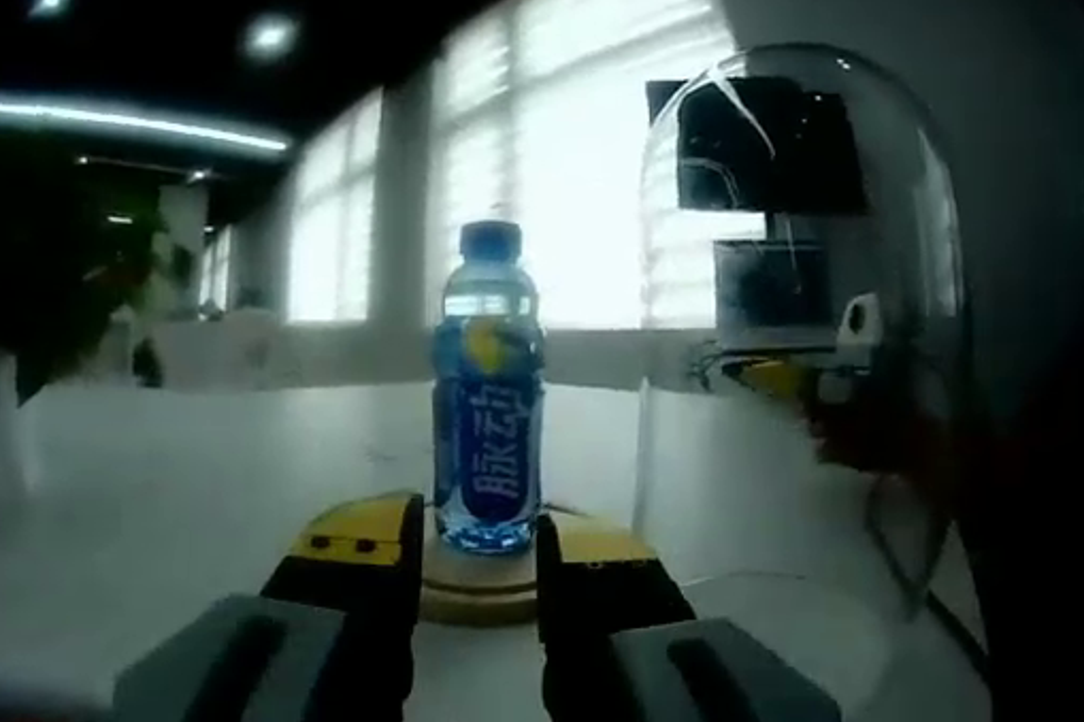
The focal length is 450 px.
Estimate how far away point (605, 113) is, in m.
1.749
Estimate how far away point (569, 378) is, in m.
1.770
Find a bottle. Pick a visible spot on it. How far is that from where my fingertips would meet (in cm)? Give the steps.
Where the fingertips would meet: pixel (479, 481), depth ≈ 12.4 cm
Bottle: pixel (486, 346), depth ≈ 25.5 cm
Forward = object depth - fingertip depth = 25.5 - 12.4 = 13.1 cm
Right of the fingertips ≈ 0.1 cm
Down from the fingertips ≈ -2.9 cm
Distance = √(forward² + right² + down²) = √(13.1² + 0.1² + (-2.9)²) = 13.4 cm
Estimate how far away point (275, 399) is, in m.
0.882
